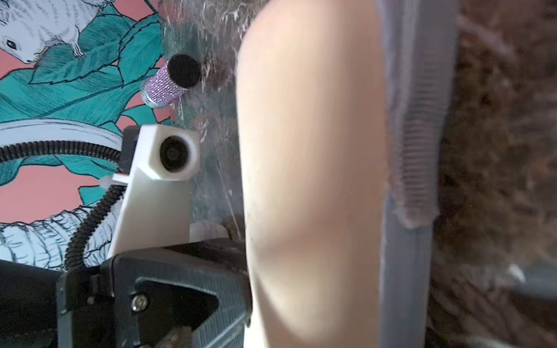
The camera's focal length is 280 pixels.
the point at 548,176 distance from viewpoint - 0.06 m
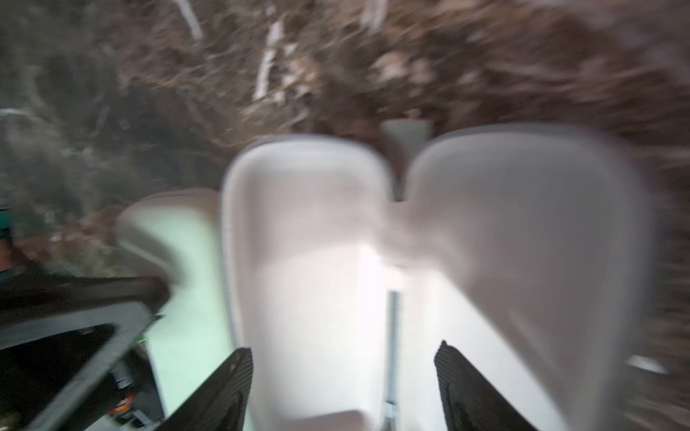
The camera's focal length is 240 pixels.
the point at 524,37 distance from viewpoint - 0.09 m
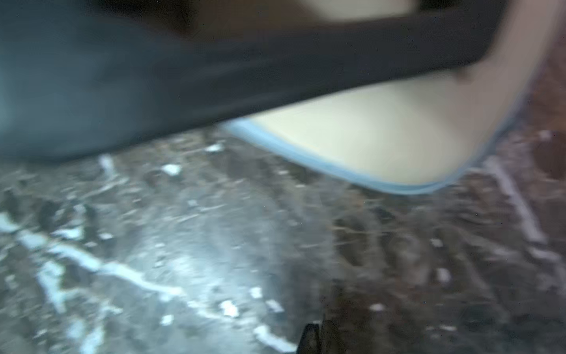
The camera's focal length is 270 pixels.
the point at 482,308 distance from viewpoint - 0.10 m
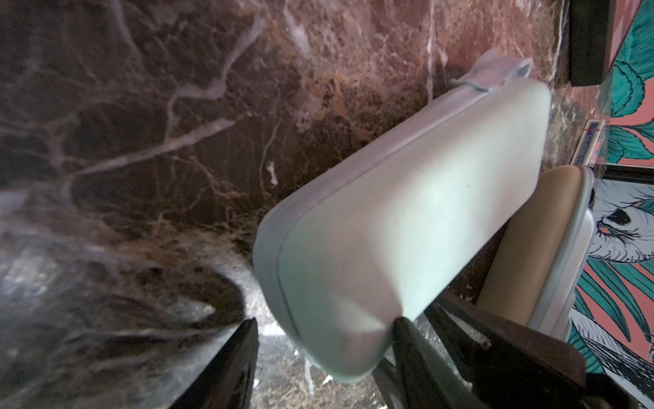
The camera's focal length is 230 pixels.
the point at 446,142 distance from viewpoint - 0.09 m
